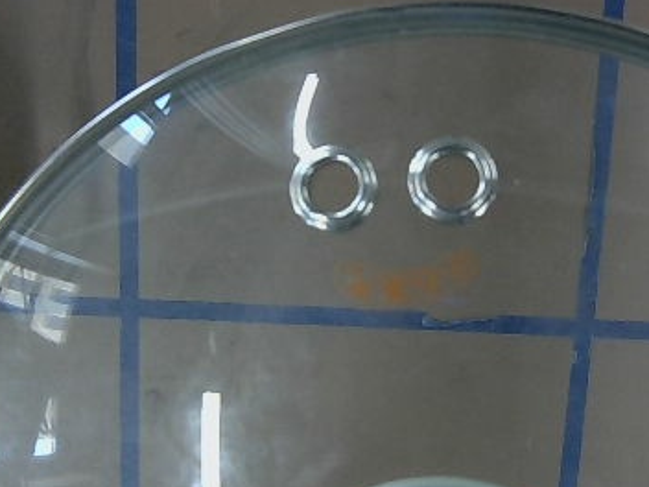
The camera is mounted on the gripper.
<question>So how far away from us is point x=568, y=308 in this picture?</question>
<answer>It's about 42.8 centimetres away.</answer>
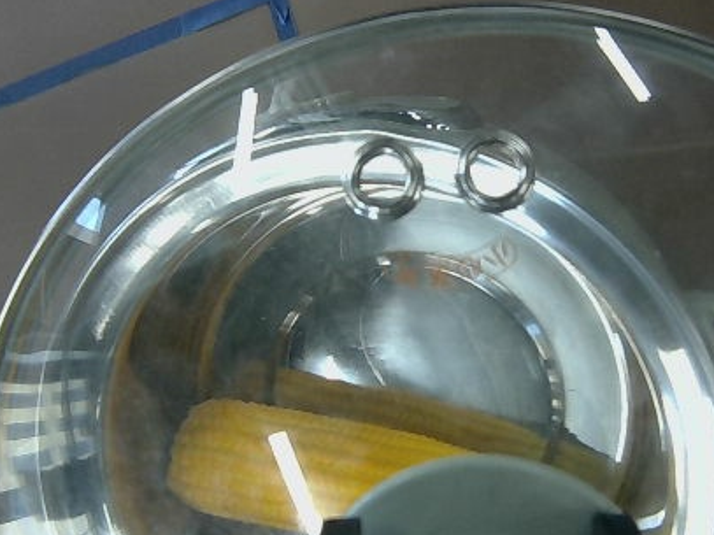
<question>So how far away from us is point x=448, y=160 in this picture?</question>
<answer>It's about 23.2 centimetres away.</answer>
